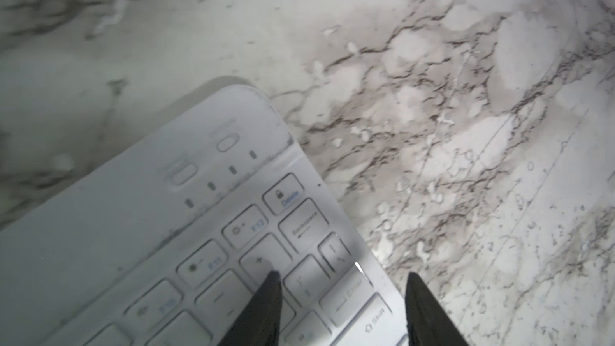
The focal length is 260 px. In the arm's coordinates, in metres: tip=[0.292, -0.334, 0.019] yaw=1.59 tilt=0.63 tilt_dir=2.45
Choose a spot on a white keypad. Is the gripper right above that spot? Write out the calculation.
White keypad: at (208, 260)
Going straight down, the gripper lands at: (338, 282)
Error right in the picture: about -0.043 m
Error up in the picture: about 0.016 m
Picture right, in the arm's axes = (cos(yaw), sin(yaw)) = (cos(1.59), sin(1.59)) = (-0.019, 1.000)
Picture up, in the arm's axes = (-sin(yaw), cos(yaw)) = (-1.000, -0.019)
Move = error right * picture right + error up * picture up = -0.043 * (-0.019, 1.000) + 0.016 * (-1.000, -0.019) = (-0.015, -0.043) m
New position = tip + move = (0.292, -0.334) + (-0.015, -0.043) = (0.277, -0.377) m
Length of the move = sqrt((-0.015)^2 + (-0.043)^2) = 0.046 m
Lined up (within 0.02 m)? 0.046 >= 0.02, so no
